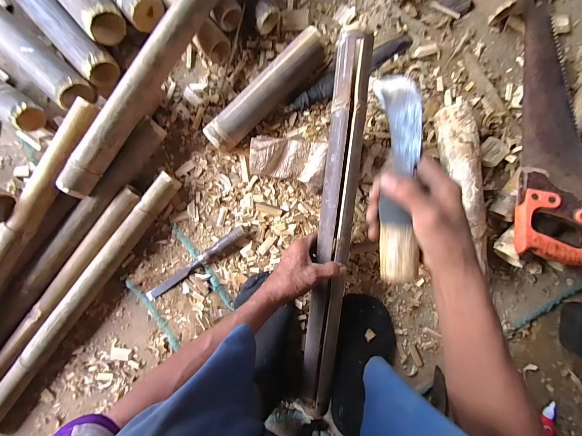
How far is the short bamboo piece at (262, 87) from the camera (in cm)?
52.7
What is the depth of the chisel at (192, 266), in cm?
55.5
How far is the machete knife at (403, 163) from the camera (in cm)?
32.8
